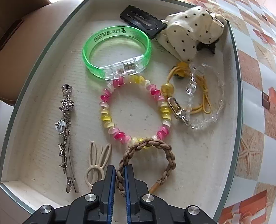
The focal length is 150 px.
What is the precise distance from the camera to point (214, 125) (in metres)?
0.141

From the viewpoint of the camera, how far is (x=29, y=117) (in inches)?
5.11

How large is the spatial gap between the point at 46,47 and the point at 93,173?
0.495 feet

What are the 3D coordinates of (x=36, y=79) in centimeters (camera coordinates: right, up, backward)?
(-10.9, 4.0, -13.1)

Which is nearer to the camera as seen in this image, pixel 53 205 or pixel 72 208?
pixel 72 208

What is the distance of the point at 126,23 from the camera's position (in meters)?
0.181

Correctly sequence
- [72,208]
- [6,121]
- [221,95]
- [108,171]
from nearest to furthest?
1. [72,208]
2. [108,171]
3. [221,95]
4. [6,121]

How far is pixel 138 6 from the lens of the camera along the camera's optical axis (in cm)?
18.2

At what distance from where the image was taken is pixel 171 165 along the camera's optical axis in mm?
122

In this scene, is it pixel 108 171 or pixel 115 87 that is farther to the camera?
pixel 115 87

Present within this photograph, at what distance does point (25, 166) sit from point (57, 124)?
7.3 centimetres

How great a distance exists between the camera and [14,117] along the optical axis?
0.110 metres

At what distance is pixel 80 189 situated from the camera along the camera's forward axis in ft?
0.392

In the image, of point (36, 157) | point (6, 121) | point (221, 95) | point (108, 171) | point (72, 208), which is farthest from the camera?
point (6, 121)

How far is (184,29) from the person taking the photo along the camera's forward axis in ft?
0.422

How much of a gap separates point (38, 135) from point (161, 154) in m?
0.134

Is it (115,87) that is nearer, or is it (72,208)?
(72,208)

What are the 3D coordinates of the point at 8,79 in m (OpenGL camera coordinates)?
(-0.387, 0.118, -0.309)

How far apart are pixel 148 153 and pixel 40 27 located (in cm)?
54.4

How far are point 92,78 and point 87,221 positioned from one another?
137 millimetres

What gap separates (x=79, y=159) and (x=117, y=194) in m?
0.050

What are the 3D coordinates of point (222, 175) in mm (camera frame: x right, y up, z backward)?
(78, -53, -107)

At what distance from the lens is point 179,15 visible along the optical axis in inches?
5.19
